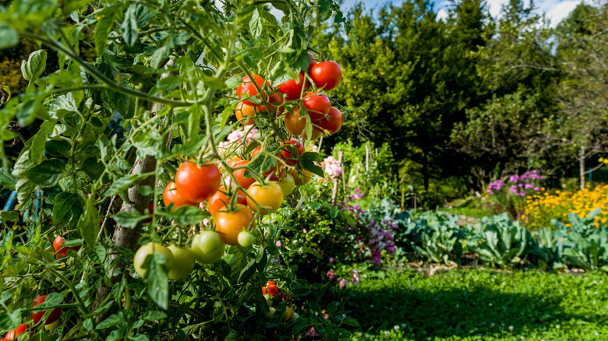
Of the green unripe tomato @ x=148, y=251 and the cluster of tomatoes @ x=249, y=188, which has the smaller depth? The green unripe tomato, it seems.
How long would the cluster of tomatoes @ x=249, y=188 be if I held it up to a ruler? around 44.3 cm
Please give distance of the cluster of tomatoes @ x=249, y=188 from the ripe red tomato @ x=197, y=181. Somewhere around 11.3 cm.
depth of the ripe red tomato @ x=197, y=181 Estimated at 57.2 cm.
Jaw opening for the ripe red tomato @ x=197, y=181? Somewhere near 6.2 cm.
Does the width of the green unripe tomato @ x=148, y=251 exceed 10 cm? nope
